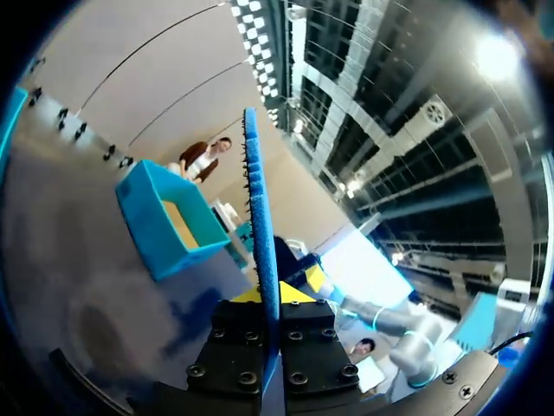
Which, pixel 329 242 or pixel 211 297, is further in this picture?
pixel 329 242

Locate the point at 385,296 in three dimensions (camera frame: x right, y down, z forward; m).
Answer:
(1.141, 0.872, 1.499)

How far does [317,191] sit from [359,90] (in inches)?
129.51

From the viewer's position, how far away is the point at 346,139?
5337 mm

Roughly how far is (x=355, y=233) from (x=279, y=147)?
1.729 metres

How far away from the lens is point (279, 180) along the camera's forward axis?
2666mm

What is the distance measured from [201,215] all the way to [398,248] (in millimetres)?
6979

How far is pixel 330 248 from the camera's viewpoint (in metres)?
2.291

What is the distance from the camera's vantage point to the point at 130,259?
0.330 meters

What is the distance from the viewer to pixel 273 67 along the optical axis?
4.512 meters

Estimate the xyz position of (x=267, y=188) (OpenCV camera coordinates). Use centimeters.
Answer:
(-10.9, -34.9, 266.3)

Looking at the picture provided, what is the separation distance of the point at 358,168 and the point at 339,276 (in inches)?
189.52

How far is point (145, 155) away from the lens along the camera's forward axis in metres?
1.770

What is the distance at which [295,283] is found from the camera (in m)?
0.306

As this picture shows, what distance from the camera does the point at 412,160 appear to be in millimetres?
3507

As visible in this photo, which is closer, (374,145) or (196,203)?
(196,203)

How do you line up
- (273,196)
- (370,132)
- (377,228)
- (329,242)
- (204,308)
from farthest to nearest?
(377,228)
(370,132)
(273,196)
(329,242)
(204,308)

